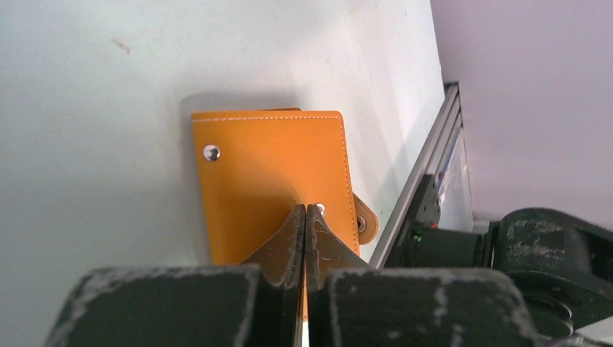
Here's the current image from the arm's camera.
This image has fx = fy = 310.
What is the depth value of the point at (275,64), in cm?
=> roughly 16.3cm
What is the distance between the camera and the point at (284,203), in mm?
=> roughly 142mm
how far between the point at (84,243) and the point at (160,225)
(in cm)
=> roughly 2.5cm
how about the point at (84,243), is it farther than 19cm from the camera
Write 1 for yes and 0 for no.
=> 0
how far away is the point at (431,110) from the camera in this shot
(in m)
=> roughly 0.394m
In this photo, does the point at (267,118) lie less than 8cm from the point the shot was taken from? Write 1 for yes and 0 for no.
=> 0
